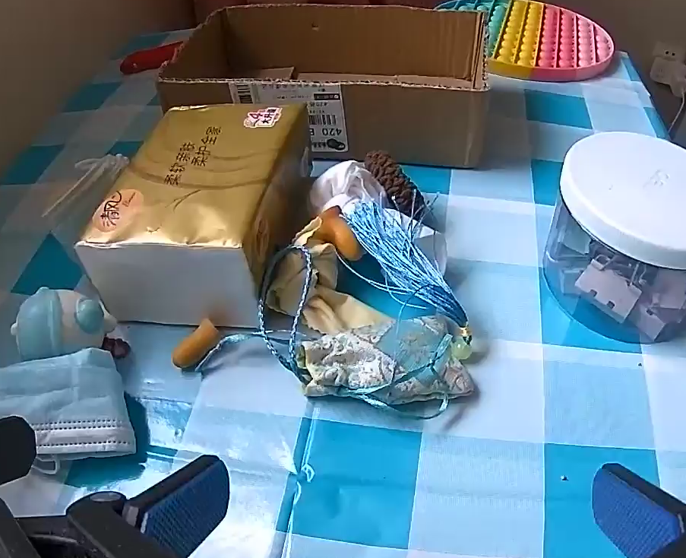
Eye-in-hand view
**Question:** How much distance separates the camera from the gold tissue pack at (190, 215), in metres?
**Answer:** 0.268

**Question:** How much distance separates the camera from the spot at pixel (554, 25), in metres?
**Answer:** 0.542

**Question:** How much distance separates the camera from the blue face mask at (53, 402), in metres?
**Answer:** 0.237

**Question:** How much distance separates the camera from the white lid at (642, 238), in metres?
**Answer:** 0.227

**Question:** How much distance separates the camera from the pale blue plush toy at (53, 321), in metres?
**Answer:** 0.256

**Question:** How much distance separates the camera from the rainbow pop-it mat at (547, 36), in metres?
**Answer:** 0.521

